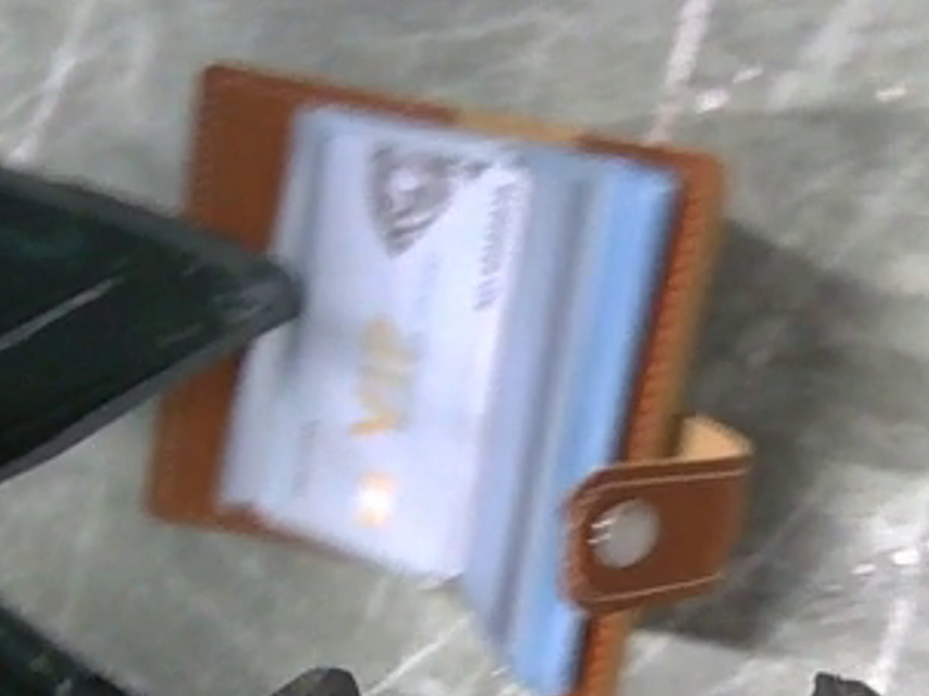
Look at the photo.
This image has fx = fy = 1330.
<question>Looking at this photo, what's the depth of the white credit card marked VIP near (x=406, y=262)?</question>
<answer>About 280 mm from the camera.</answer>
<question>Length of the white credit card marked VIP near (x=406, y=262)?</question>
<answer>92 mm or so.</answer>
